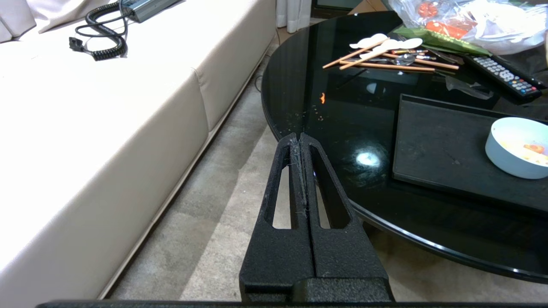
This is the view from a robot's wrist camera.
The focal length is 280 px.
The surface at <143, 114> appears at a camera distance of 0.685 m.
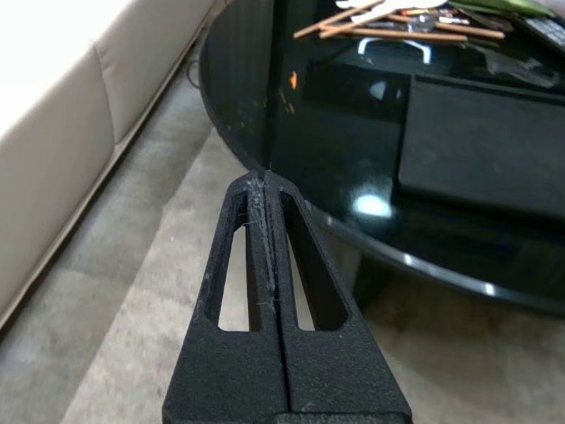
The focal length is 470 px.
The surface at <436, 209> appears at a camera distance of 0.547 m.
